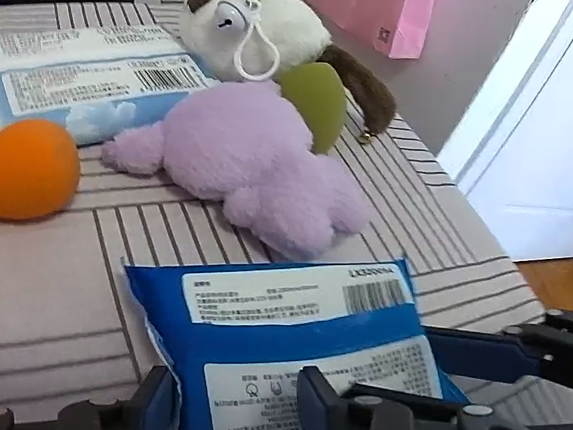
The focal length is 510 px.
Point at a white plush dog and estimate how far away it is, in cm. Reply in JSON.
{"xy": [258, 25], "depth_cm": 25.1}
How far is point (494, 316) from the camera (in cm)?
24.0
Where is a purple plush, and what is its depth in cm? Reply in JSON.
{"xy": [258, 162], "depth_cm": 21.1}
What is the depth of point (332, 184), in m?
0.22
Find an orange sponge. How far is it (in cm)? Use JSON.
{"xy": [22, 170], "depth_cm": 17.9}
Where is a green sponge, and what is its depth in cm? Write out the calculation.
Location: (315, 99)
Endpoints: (298, 65), (338, 137)
Size in the image = √((338 − 298)² + (137 − 65)²) = 82 px
True size ≈ 4.6 cm
Distance = focal length × true size ÷ size in the image = 510 × 4.6 ÷ 82 = 28.6 cm
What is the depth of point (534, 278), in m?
1.31
